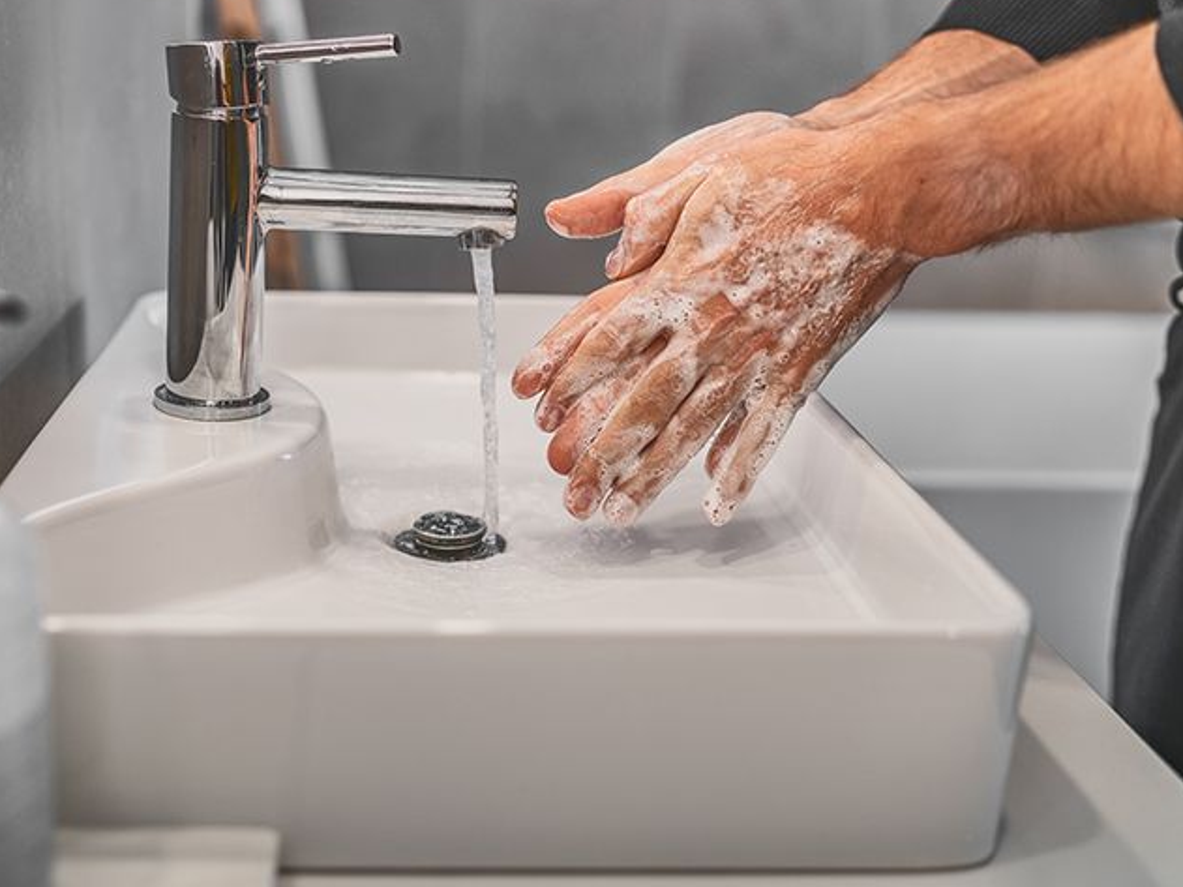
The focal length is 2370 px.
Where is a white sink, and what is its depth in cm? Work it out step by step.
Position in the image: (510, 647)
Endpoints: (0, 490), (1013, 722)
Size in pixels = √((1013 - 0)² + (722 - 490)²) = 1039 px
Actual size ≈ 42.7 cm
Depth = focal length · actual size / size in pixels = 2370 · 42.7 / 1039 = 97.4 cm
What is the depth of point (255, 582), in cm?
113.7
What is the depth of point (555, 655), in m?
0.940
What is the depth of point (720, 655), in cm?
94.5
